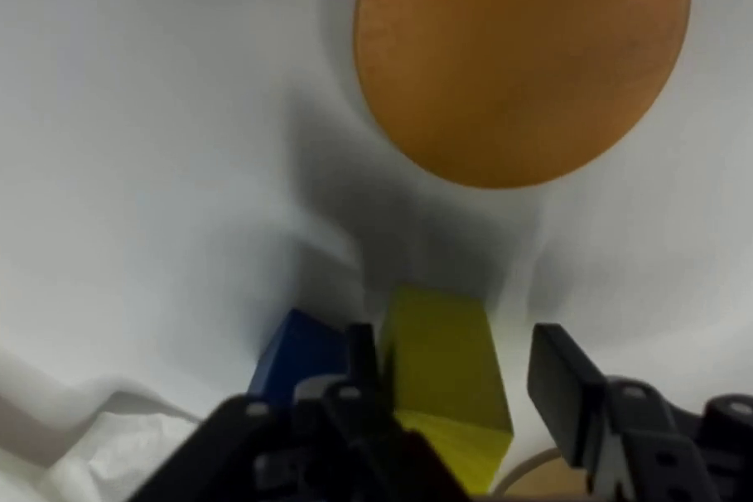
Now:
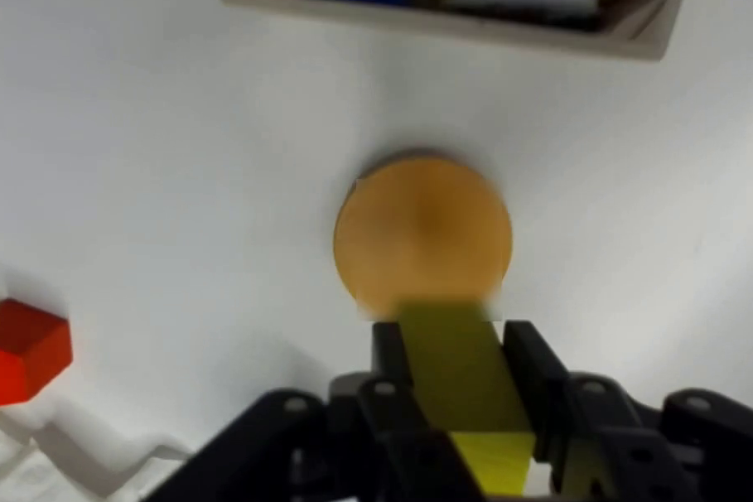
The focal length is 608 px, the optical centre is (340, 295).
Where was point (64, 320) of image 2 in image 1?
out of view
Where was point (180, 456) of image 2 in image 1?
[143, 412]
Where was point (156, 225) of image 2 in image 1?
[51, 46]
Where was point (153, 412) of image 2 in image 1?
[99, 350]
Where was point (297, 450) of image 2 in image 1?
on the gripper
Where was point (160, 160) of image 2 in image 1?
out of view
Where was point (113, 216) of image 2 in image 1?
out of view
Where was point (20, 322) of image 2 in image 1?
out of view
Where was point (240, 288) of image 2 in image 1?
[204, 149]
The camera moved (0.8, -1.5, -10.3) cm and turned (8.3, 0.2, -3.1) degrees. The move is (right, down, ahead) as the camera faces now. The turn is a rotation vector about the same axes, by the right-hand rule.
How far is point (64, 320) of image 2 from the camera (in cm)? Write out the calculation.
In image 1: out of view, so can't triangulate
Depth by eye ≈ 29.5 cm
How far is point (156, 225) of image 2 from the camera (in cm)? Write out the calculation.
In image 1: (51, 46)
Lens distortion: small
With the camera's turn undone = (51, 46) rotated by (-8.3, -0.2, 3.1) degrees = (73, 129)
Shift in y = 129 − 225 = -96 px
Pixels from centre = 129 − 295 = -166 px
Depth = (focal length × move down − pixels from centre × move ahead) / shift = (608 × (-1.5) − (-166) × (-10.3)) / (-96) = (-912 − 1709.8) / (-96) = -2621.8 / (-96) = 27.3 cm
